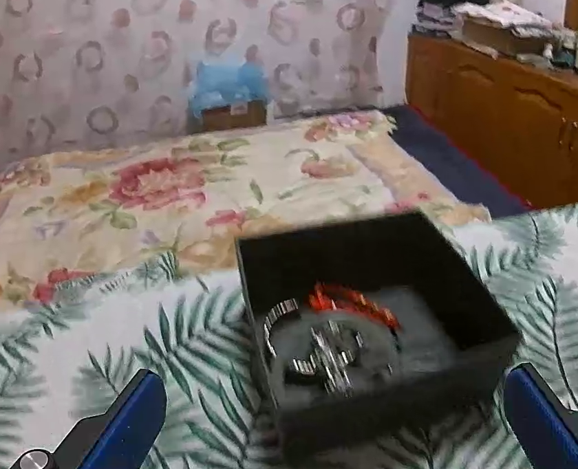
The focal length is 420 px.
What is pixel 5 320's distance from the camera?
11.19 inches

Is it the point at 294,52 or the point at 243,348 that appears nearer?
the point at 243,348

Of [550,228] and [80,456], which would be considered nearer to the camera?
[80,456]

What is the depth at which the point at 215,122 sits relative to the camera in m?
1.825

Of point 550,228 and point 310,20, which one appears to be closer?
point 550,228

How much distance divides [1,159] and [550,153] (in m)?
2.479

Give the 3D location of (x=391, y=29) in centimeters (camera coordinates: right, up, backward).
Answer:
(52.5, 111.2, -204.0)

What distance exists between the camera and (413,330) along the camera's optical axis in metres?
0.264

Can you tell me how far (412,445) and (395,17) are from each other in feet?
7.448

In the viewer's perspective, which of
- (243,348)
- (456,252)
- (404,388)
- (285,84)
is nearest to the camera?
(404,388)

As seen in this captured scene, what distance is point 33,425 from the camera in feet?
0.691

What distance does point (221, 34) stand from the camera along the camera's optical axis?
73.28 inches

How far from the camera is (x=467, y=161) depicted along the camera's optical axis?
1.133 metres

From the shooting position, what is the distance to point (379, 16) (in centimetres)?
195.3

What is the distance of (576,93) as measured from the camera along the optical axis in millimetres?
1168

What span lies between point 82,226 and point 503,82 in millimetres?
1600

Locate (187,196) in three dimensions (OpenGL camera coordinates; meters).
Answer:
(-0.254, 0.096, -1.036)

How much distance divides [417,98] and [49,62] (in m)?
1.899

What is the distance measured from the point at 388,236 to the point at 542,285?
0.138m

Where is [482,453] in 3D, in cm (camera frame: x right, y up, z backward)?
(10.1, -11.8, -18.7)

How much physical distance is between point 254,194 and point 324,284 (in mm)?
767

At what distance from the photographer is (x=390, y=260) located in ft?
0.957

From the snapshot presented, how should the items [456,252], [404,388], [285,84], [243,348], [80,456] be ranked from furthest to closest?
[285,84] → [243,348] → [456,252] → [404,388] → [80,456]
